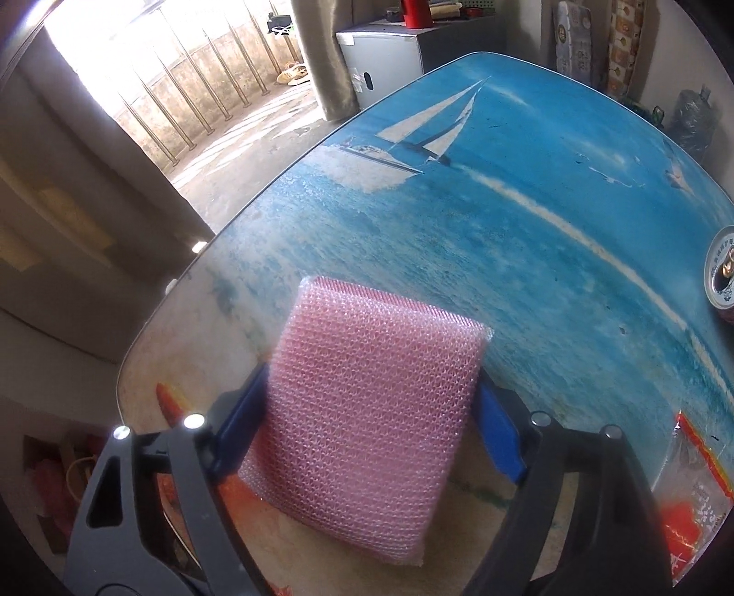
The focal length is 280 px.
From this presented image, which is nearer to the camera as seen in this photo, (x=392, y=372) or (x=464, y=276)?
(x=392, y=372)

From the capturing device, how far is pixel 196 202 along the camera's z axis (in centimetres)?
109.6

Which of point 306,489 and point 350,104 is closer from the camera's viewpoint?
point 306,489

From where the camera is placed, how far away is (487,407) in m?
0.087

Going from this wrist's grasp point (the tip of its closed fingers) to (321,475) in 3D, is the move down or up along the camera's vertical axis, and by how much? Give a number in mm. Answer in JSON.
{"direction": "down", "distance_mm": 32}

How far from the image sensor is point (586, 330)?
0.375 feet

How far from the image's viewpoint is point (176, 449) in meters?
0.055

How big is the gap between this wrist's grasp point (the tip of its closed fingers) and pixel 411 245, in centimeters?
7.1

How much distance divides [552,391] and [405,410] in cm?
7.6

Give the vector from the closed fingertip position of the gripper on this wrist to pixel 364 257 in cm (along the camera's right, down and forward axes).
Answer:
(-0.3, -5.5, 3.0)

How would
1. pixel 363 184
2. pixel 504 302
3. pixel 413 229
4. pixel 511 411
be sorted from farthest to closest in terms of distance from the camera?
pixel 363 184 → pixel 413 229 → pixel 504 302 → pixel 511 411

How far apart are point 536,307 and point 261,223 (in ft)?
0.612

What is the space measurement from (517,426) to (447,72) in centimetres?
33.7

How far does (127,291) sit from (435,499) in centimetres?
91.6

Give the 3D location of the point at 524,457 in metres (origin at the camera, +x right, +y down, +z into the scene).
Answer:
(0.043, 0.046, 0.061)

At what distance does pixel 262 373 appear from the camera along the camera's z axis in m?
0.103

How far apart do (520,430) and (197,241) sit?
85.2cm

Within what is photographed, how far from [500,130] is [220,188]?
1.228 meters

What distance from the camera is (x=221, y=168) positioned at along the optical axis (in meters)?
1.153

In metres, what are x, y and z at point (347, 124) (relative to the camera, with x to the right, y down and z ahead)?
(-0.020, -0.151, 0.222)

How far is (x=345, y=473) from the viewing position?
0.087 meters

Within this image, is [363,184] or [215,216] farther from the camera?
[215,216]

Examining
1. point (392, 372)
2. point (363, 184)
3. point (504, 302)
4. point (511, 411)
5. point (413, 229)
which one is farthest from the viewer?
point (363, 184)

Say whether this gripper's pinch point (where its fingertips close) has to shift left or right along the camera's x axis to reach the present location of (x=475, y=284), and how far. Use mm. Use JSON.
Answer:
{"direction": "right", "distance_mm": 55}

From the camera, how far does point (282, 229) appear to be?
7.27 inches

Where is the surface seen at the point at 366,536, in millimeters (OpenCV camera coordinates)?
(-1, 88, 75)

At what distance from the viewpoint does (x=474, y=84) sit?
0.220m
